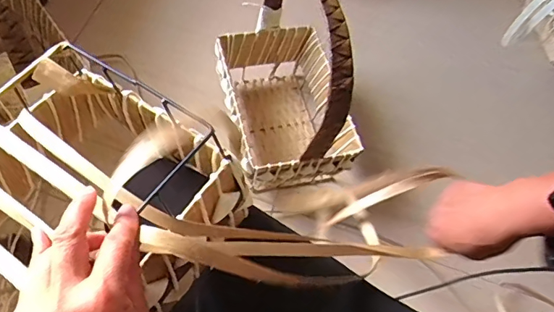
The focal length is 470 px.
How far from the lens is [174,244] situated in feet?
1.039

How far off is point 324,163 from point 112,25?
26.38 inches

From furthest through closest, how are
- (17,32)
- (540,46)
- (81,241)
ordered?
(540,46) → (17,32) → (81,241)

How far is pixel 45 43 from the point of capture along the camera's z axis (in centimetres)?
107.6

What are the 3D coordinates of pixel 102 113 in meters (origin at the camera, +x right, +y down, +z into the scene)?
(-0.211, -0.052, 0.544)

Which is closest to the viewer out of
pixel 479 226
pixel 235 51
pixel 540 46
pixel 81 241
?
pixel 81 241

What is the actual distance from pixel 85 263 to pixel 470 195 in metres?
0.412

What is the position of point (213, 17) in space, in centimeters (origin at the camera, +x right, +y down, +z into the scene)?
(-15.7, -33.2, 112.3)

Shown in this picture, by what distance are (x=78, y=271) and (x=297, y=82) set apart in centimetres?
99.7

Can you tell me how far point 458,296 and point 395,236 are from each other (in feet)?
0.555

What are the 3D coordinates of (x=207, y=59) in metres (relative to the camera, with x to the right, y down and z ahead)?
(-0.177, -0.240, 1.164)

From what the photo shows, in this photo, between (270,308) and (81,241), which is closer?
(81,241)

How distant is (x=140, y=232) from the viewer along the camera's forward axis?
12.33 inches

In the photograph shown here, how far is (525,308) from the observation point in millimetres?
1032

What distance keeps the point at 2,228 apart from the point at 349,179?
2.474 ft

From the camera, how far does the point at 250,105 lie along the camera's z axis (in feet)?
3.742

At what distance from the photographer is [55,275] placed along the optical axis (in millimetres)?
263

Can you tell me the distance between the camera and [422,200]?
110.8cm

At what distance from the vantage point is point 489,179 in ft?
6.507

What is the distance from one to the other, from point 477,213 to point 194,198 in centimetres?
30.0

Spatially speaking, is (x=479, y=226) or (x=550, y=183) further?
(x=479, y=226)

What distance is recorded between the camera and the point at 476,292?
102.2cm
